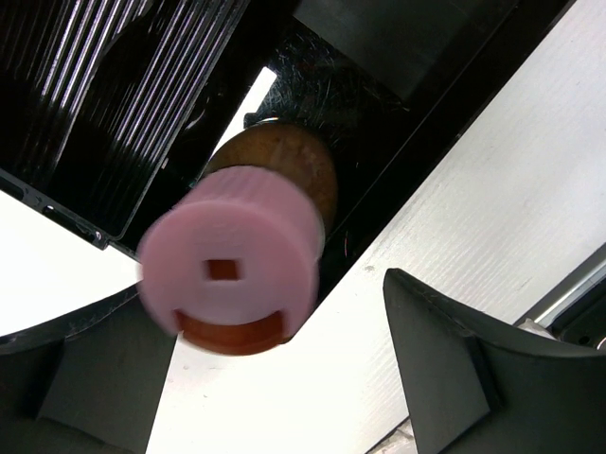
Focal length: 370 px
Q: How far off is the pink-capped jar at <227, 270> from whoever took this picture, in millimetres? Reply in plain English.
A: Measured from the camera, the pink-capped jar at <227, 270> is 90mm away.
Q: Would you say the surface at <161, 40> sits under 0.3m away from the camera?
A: Yes.
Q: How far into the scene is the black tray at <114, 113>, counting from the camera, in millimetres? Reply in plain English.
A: The depth of the black tray at <114, 113> is 166mm.
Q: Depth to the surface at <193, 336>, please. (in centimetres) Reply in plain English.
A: The surface at <193, 336> lies at roughly 10.0cm from the camera.
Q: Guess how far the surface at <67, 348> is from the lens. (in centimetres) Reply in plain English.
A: The surface at <67, 348> is at a depth of 7.4cm.
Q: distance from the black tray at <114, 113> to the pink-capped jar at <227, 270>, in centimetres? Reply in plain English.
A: Between the black tray at <114, 113> and the pink-capped jar at <227, 270>, the distance is 11.9cm.
